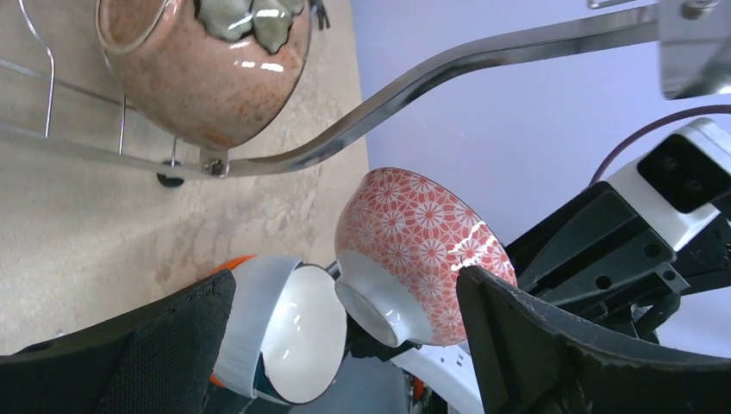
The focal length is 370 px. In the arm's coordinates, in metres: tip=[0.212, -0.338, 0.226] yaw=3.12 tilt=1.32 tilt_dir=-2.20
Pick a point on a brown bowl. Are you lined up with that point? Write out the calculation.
Brown bowl: at (209, 85)
Where the gripper would land if it went straight down: (47, 260)
Gap right in the picture ≈ 0.000 m
Gap up in the picture ≈ 0.091 m
Picture right, in the arm's axes = (cos(yaw), sin(yaw)) = (cos(3.12), sin(3.12)) = (-1.000, 0.022)
Picture up, in the arm's axes = (-sin(yaw), cos(yaw)) = (-0.022, -1.000)
Move = gap right · picture right + gap up · picture up = 0.000 · (-1.000, 0.022) + 0.091 · (-0.022, -1.000) = (-0.002, -0.091) m
New position = tip + move = (0.212, -0.338) + (-0.002, -0.091) = (0.210, -0.429) m
Length of the move = √((-0.002)² + (-0.091)²) = 0.091 m
Lined up (within 0.02 m)? 0.091 ≥ 0.02, so no
